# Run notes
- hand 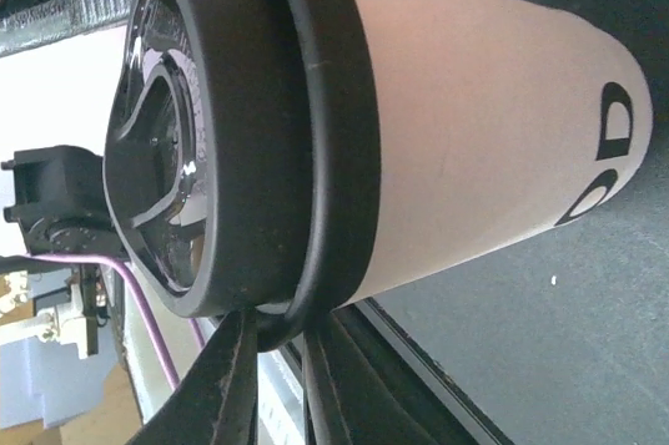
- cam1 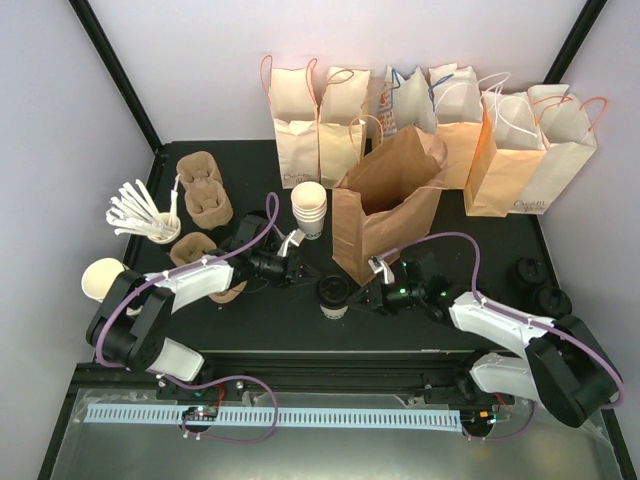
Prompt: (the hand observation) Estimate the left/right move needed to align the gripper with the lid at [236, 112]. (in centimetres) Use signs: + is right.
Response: -0.7

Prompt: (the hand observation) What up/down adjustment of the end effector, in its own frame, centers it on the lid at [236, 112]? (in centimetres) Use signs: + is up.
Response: +4.9

